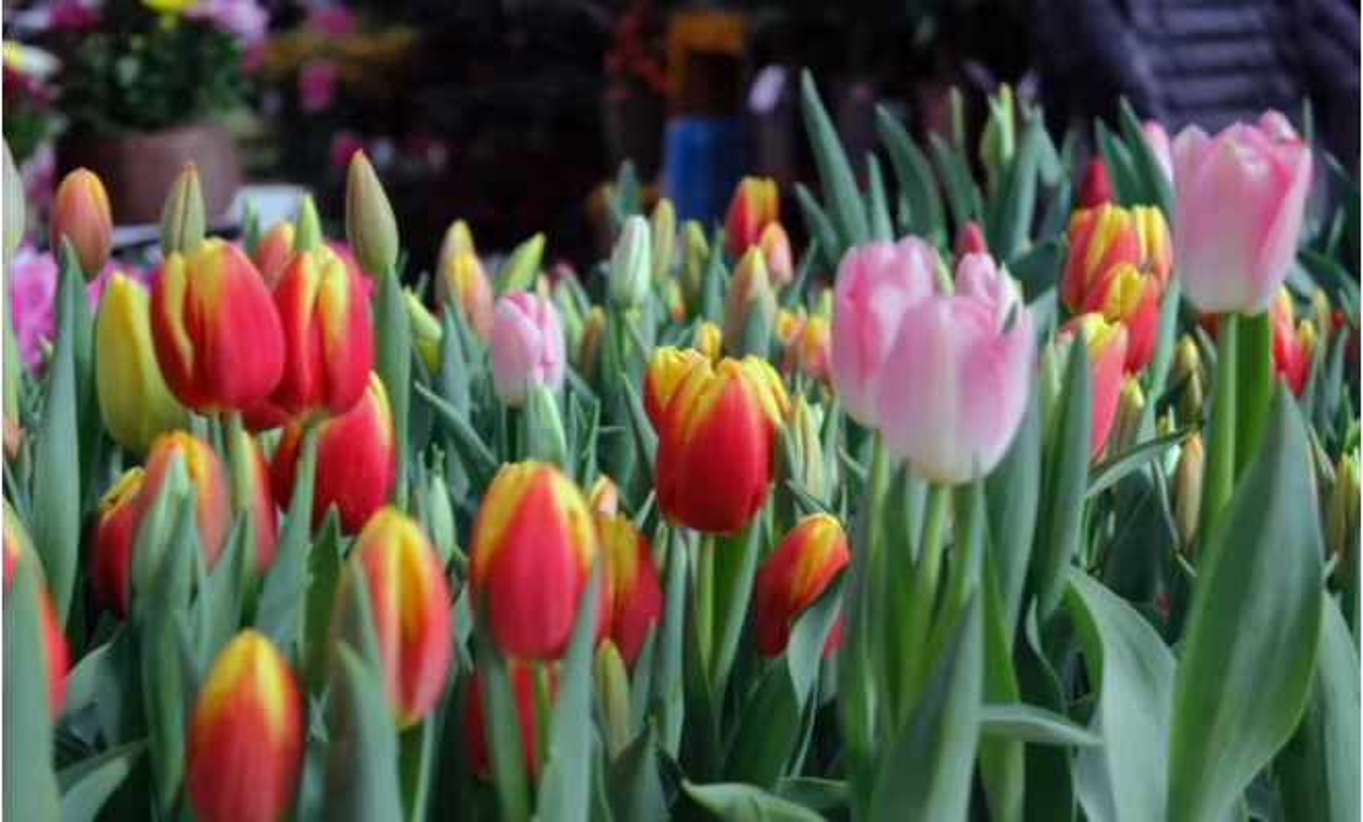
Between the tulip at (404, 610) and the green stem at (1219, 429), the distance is 10.7 inches.
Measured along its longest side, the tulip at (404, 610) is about 2.2 inches.
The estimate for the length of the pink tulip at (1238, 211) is 2.4 inches.
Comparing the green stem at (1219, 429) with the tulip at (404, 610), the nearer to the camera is the tulip.
